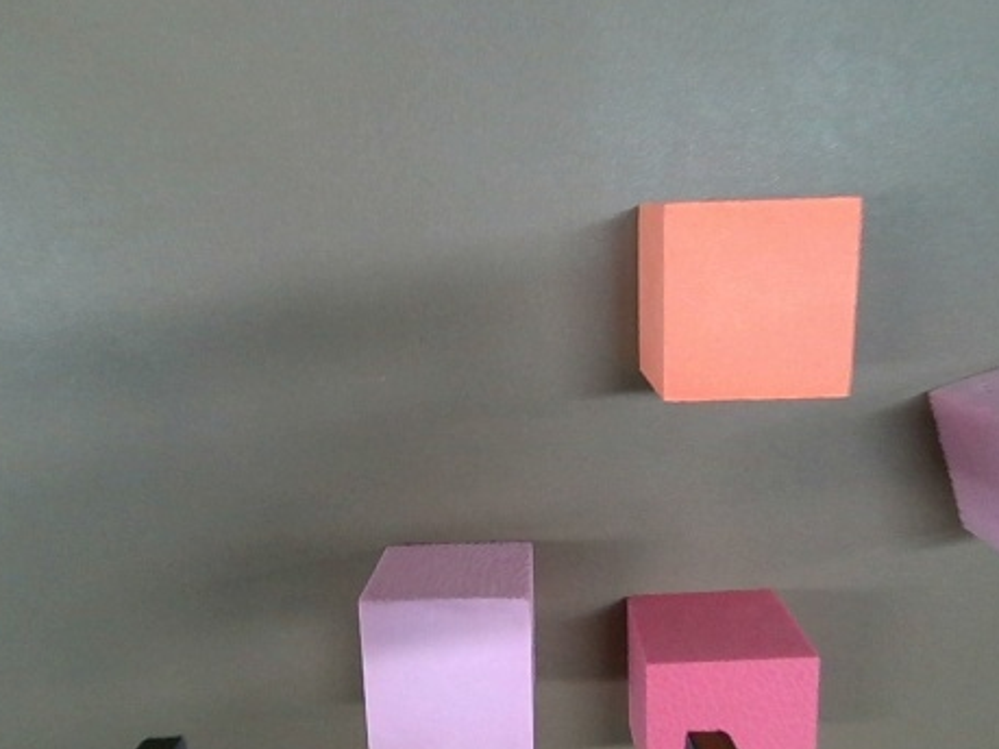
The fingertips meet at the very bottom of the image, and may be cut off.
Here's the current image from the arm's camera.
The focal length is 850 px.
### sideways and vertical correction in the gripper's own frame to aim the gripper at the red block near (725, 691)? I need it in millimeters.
right by 92 mm and down by 43 mm

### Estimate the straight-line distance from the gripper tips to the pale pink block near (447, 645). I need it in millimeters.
122 mm

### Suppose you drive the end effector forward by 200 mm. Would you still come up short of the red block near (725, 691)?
no

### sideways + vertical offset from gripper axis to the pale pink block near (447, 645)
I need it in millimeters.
left by 4 mm and down by 24 mm

